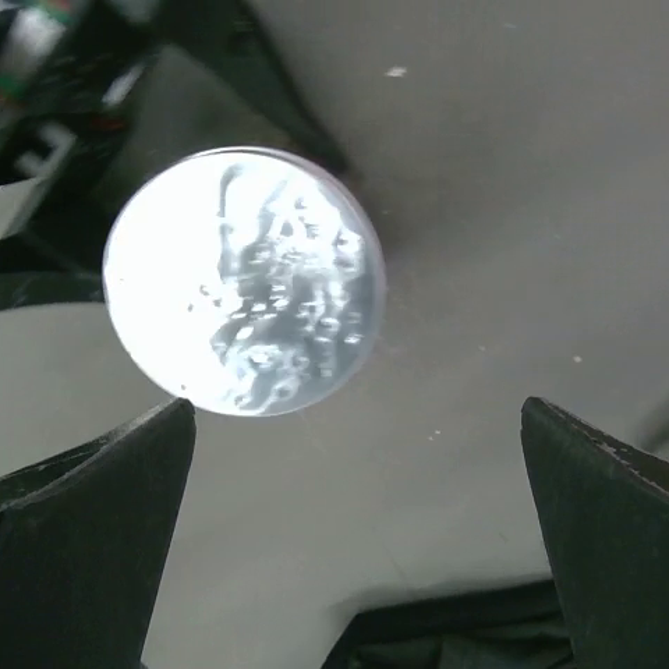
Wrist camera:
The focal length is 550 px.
Question: The dimpled round silver metal lid: left or right of the hand?
A. left
B. right
Answer: A

Question: if the hand moves 2 cm straight ahead, does it still fall short of the dimpled round silver metal lid
A. Yes
B. No
Answer: A

